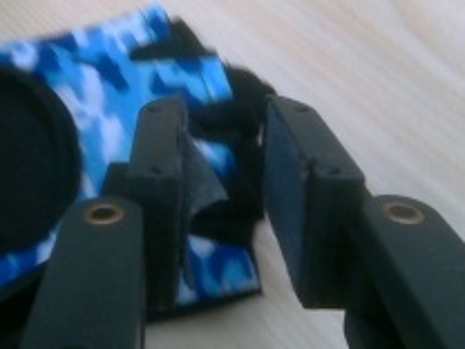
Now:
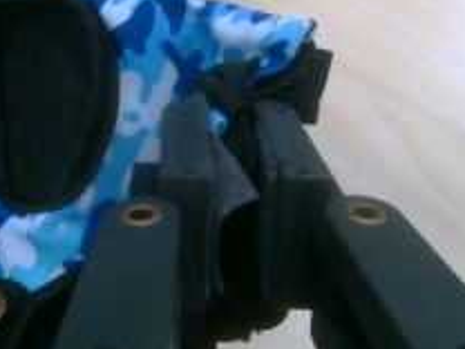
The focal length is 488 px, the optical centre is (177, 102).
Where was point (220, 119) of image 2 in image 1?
moved
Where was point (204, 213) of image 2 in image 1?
on the gripper
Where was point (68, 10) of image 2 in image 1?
moved
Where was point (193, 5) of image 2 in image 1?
moved
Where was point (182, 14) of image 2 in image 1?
moved
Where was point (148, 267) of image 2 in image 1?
on the gripper
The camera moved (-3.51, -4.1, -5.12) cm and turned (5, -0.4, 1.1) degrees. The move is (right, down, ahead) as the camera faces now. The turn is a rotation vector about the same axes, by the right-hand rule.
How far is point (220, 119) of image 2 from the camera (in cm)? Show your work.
Same point in image 1: it moved, so can't triangulate
Depth ≈ 9.1 cm
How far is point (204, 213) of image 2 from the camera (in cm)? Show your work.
Same point in image 1: it moves with the camera, so can't triangulate
Depth ≈ 7.1 cm
